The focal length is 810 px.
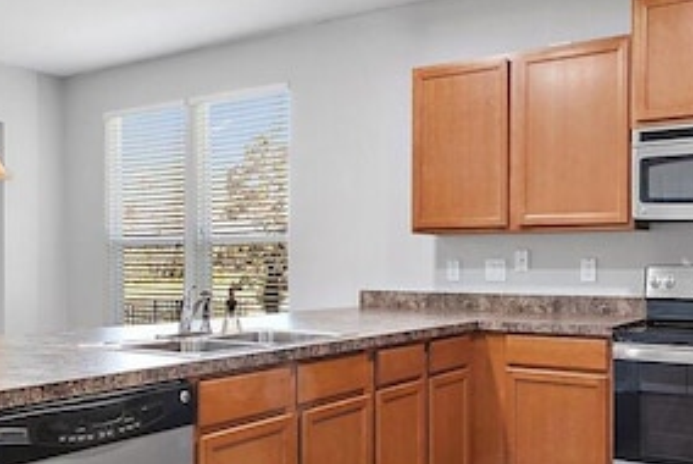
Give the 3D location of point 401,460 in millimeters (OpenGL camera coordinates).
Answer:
(229, -943, -3250)

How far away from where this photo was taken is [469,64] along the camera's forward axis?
4.17 m

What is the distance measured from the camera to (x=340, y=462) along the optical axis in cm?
289

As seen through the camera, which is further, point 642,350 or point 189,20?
point 189,20

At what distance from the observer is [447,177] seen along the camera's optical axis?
4.22 metres

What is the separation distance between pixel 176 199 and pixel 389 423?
3276 mm

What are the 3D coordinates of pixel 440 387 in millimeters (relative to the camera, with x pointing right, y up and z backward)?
(423, -695, -3531)

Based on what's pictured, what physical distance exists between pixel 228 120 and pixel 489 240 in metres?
2.21

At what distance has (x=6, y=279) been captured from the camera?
6.43 metres

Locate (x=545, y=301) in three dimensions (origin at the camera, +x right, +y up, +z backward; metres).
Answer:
(1.05, -0.37, -4.18)

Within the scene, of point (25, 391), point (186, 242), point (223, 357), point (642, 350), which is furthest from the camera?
point (186, 242)

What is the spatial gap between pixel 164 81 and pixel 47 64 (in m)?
1.03

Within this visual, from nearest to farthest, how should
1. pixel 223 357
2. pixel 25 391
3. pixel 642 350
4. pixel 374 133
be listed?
pixel 25 391, pixel 223 357, pixel 642 350, pixel 374 133

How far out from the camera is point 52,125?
675 centimetres

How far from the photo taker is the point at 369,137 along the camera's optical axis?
489cm

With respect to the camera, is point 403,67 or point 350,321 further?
point 403,67

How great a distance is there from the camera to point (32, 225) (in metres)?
6.62

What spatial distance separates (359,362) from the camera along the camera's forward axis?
302 cm

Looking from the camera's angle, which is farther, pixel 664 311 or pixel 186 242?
pixel 186 242

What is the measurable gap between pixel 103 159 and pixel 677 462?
15.8 ft

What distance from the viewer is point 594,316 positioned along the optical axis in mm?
3967

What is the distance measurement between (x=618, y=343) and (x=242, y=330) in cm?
159

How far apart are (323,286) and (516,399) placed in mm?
1760
